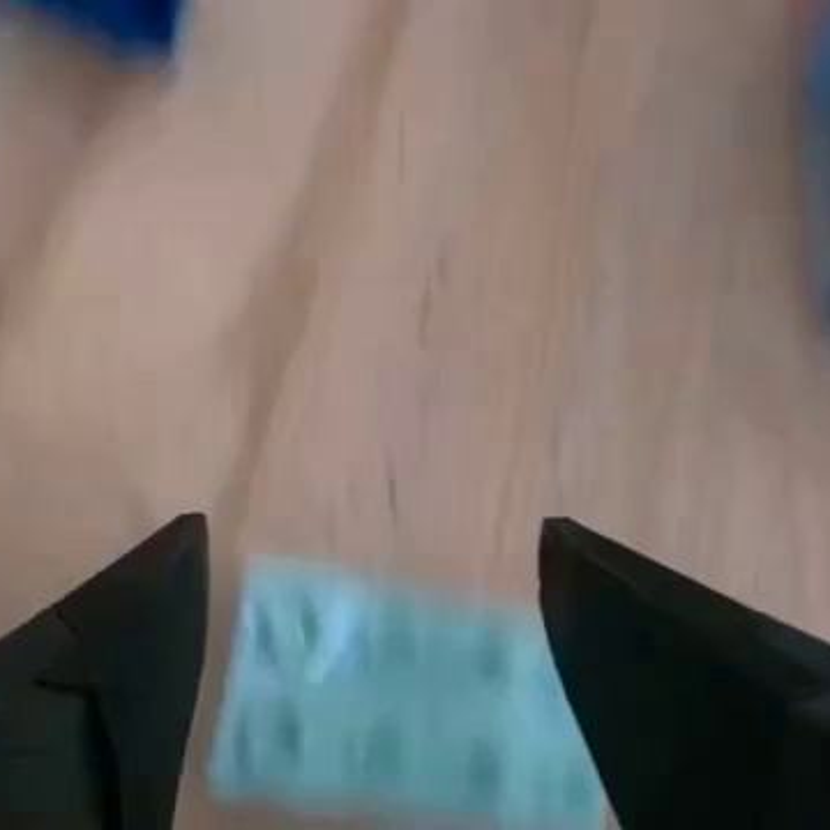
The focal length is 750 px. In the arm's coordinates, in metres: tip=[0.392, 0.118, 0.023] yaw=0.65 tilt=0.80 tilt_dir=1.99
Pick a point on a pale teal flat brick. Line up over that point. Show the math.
Pale teal flat brick: pixel (388, 690)
Where the gripper would land: (351, 568)
Offset right in the picture ≈ 0.007 m
Offset up in the picture ≈ -0.019 m
Picture right, in the arm's axes = (cos(yaw), sin(yaw)) = (cos(0.65), sin(0.65)) = (0.796, 0.605)
Picture up, in the arm's axes = (-sin(yaw), cos(yaw)) = (-0.605, 0.796)
Move = offset right · picture right + offset up · picture up = 0.007 · (0.796, 0.605) + (-0.019) · (-0.605, 0.796) = (0.017, -0.011) m
New position = tip + move = (0.392, 0.118) + (0.017, -0.011) = (0.409, 0.107) m
Length of the move = √(0.017² + (-0.011)²) = 0.02025 m
Lined up before the move (within 0.02 m)? 0.02025 ≥ 0.02, so no
